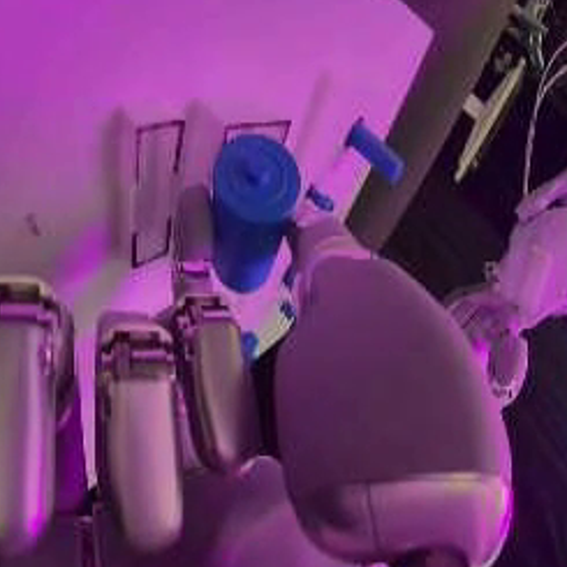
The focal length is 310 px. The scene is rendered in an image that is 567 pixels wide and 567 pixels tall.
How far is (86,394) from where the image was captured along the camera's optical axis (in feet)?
0.552

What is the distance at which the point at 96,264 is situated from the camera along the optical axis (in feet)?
0.402

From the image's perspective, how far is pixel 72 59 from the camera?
69 mm

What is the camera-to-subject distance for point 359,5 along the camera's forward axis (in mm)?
150

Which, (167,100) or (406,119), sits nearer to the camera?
(167,100)

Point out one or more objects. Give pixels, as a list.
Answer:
- short blue cylinder (251,202)

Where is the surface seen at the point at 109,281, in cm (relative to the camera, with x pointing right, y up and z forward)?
(-8.3, 0.1, 13.5)

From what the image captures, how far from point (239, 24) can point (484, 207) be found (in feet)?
7.322

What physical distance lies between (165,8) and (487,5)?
18.19 inches

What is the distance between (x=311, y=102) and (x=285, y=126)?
0.158 ft

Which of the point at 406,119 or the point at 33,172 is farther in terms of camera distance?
the point at 406,119

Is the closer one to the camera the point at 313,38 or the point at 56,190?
the point at 56,190

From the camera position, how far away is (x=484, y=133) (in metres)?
1.201

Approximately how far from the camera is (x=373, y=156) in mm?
209

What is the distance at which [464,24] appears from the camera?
291mm

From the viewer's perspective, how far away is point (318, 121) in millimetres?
186

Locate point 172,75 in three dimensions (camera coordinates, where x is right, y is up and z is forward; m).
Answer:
(-0.040, 0.061, 0.099)

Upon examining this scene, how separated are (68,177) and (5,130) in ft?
0.090
